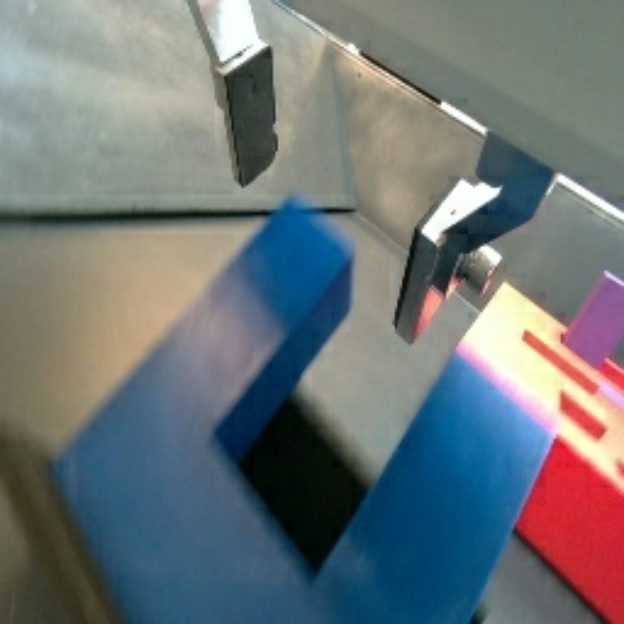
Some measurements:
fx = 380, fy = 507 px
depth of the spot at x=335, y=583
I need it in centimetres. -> 8.9 cm
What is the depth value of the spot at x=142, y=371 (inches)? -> 4.5 in
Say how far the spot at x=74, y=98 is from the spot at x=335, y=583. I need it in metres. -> 0.279 m
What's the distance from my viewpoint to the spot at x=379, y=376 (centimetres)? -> 27.9 cm
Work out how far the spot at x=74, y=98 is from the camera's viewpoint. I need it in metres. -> 0.253 m
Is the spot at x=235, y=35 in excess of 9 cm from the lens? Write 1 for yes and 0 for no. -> 1
